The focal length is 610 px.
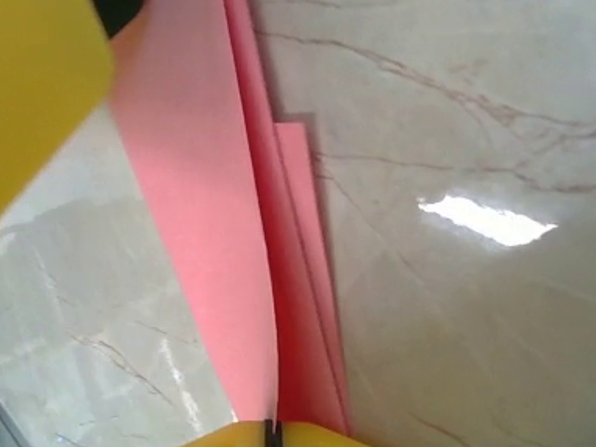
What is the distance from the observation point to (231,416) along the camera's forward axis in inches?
4.50

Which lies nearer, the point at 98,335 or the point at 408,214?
the point at 408,214

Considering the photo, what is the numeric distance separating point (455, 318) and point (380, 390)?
0.059 feet

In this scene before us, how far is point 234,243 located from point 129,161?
33mm

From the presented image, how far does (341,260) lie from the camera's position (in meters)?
0.082

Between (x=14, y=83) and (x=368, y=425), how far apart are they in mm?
63

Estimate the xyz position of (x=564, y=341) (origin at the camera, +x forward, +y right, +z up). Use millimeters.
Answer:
(62, 26, -12)

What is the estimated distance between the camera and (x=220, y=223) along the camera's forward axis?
0.098m

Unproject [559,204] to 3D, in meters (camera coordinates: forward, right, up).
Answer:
(0.058, 0.024, 0.002)

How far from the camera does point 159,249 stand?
116 mm

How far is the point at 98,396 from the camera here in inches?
6.48

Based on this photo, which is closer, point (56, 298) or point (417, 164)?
point (417, 164)

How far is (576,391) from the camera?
6.2 centimetres

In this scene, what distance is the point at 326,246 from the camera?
3.26 inches

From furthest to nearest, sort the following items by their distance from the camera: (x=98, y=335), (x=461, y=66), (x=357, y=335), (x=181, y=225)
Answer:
(x=98, y=335), (x=181, y=225), (x=357, y=335), (x=461, y=66)

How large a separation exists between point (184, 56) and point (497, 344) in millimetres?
61

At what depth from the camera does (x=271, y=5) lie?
0.078 m

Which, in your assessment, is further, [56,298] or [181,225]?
[56,298]

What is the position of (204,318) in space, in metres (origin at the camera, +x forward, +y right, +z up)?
(0.111, -0.017, -0.017)

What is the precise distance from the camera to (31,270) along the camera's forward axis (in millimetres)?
177

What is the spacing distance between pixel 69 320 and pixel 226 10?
0.368ft

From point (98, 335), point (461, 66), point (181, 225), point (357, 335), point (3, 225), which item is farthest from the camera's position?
point (3, 225)

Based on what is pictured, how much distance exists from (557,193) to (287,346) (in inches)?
1.92
